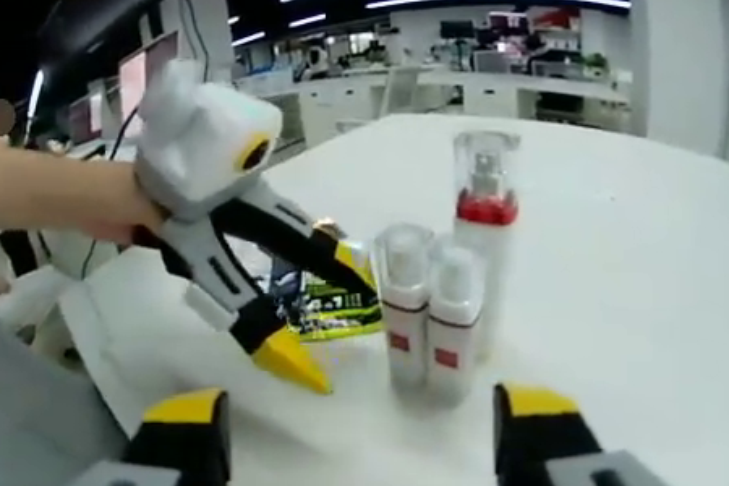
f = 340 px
Query: Is the 1.4cm opening of the gripper wide enough for the short bottle seen at (456, 282)? Reply YES or NO.
Result: NO.
Query: On screen, relative to the short bottle seen at (456, 282), is the tall bottle seen at (485, 153) up or down?
Result: Up.
Query: Centring the tall bottle seen at (485, 153) horizontally in the frame: does it need to travel right or left?
Result: Left.
